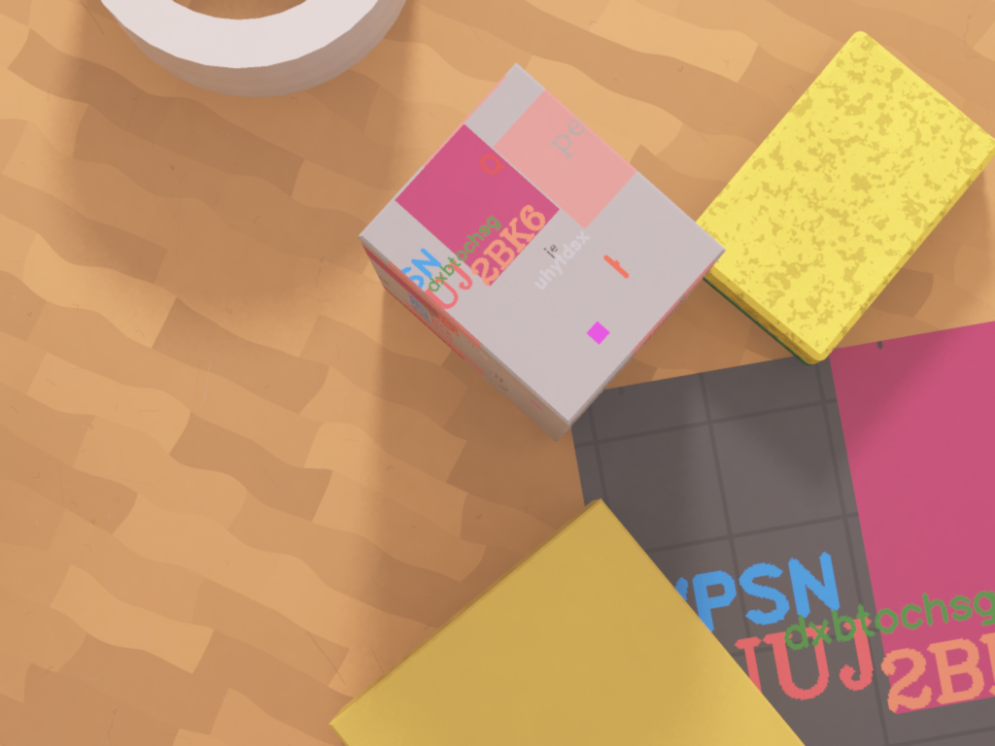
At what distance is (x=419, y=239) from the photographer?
59.6 cm

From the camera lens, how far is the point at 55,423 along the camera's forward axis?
2.382 ft

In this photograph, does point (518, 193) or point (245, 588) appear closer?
point (518, 193)

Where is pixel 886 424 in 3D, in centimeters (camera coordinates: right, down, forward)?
(12.4, 1.6, 72.5)

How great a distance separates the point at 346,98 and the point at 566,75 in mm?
71

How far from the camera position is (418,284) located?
1.953 ft

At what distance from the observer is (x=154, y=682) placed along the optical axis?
2.364ft

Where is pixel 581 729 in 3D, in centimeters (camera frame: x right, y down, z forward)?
(2.4, 10.2, 65.6)

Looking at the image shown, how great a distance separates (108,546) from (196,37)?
0.164m

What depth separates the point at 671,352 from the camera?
2.386ft

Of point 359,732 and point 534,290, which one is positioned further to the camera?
point 359,732

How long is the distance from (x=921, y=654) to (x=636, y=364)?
12.8cm

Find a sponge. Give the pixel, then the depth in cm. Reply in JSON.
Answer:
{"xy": [840, 198], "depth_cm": 70.4}

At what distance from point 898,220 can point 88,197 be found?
0.839ft

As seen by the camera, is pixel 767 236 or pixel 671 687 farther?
pixel 767 236

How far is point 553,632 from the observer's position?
2.159ft

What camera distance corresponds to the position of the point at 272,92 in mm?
727

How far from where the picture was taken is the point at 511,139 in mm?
598
